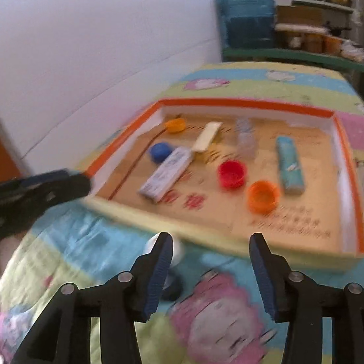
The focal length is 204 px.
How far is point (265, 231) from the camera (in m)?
0.172
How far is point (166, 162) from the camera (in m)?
0.232
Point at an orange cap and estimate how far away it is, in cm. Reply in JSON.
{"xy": [263, 195], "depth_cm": 19.3}
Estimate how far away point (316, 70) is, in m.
0.530
